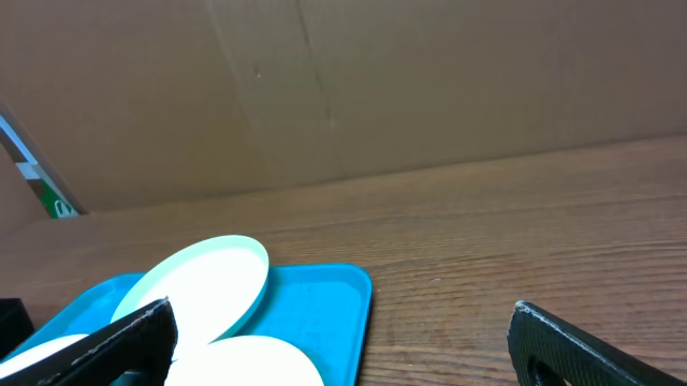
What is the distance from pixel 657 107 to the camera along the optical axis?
0.471 meters

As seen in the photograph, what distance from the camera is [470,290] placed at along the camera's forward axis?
33.5 cm

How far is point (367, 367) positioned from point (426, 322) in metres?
0.067

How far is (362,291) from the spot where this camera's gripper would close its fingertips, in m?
0.280

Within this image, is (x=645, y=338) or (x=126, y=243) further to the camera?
(x=126, y=243)

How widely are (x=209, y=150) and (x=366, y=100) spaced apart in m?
0.334

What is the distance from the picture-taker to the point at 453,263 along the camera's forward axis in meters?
0.376

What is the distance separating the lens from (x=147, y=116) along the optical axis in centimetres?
68.6

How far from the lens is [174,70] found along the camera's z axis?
0.617m

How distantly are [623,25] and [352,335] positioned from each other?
49.8cm

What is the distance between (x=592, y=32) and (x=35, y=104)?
102.4cm

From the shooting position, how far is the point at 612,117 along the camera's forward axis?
490mm

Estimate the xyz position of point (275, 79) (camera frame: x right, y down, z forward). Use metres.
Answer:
(-0.109, -0.188, 0.583)

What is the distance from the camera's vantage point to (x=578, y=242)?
0.354 metres

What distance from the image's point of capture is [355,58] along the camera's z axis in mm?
533

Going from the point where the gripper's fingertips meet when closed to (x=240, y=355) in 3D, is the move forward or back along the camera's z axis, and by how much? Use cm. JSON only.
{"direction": "forward", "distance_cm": 21.9}

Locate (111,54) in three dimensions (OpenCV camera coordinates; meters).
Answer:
(-0.420, -0.252, 0.632)

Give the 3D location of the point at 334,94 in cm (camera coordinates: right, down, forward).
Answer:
(-1.0, -15.9, 57.2)

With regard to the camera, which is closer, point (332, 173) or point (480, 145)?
point (480, 145)

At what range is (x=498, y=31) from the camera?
18.48 inches

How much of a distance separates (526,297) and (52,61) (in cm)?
88.6

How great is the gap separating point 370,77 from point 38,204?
99.4cm

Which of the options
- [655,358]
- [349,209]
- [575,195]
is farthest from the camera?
[349,209]

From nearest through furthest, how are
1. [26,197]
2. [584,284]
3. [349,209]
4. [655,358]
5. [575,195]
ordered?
[655,358] → [584,284] → [575,195] → [349,209] → [26,197]

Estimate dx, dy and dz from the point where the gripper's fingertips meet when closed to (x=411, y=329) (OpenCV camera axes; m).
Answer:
(0.064, 0.089, 0.216)

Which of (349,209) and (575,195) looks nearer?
(575,195)

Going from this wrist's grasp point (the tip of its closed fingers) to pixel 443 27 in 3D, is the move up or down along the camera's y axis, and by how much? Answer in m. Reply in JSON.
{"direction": "up", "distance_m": 0.264}
